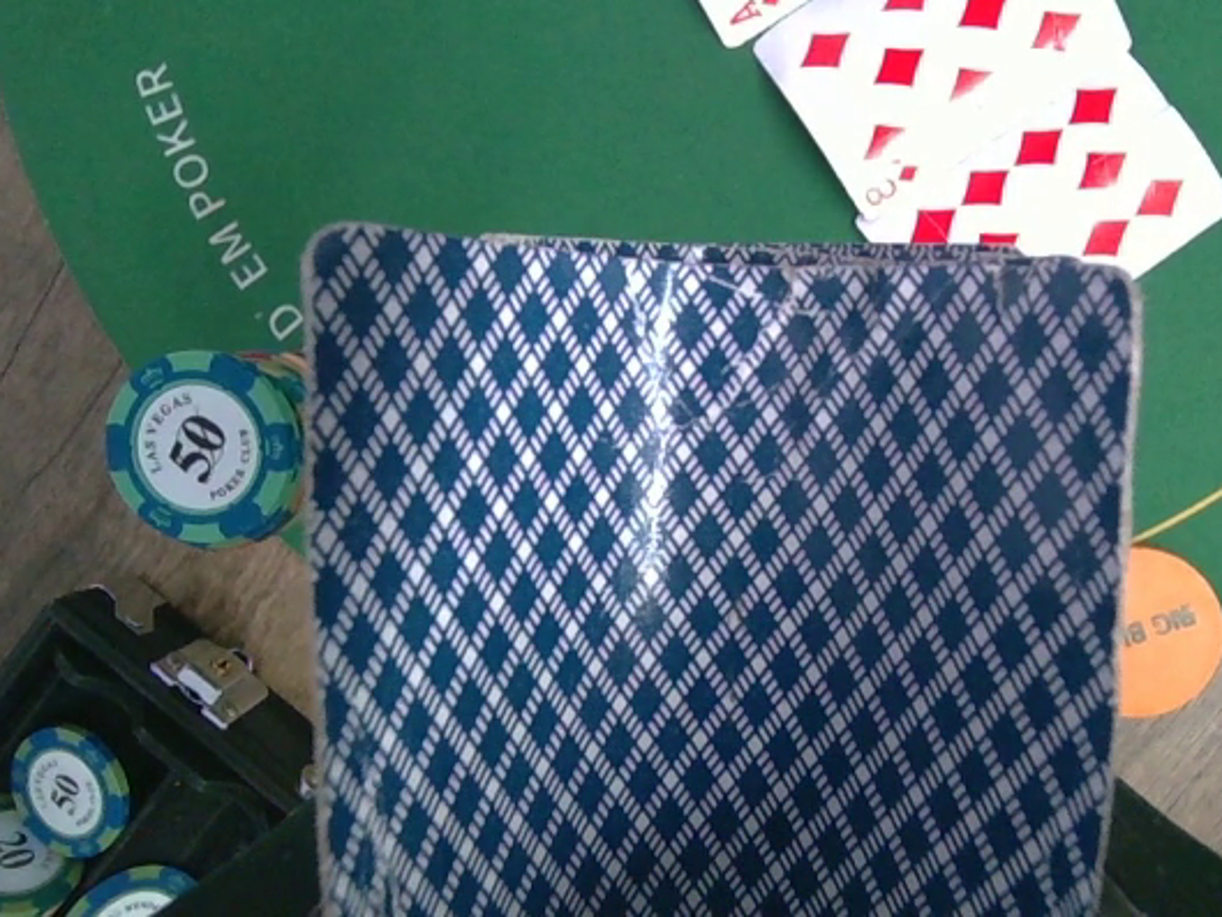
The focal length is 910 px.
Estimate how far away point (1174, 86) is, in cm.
24.4
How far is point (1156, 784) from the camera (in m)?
0.259
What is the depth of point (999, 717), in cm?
6.1
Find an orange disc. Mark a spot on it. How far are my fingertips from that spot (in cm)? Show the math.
Where the fingertips would meet: at (721, 700), depth ≈ 9.5 cm
Orange disc: at (1172, 638), depth ≈ 25.0 cm
Ahead = object depth − fingertip depth = 25.0 − 9.5 = 15.5 cm
Right of the fingertips ≈ 12.6 cm
Down from the fingertips ≈ 4.0 cm
Distance = √(ahead² + right² + down²) = √(15.5² + 12.6² + 4.0²) = 20.4 cm
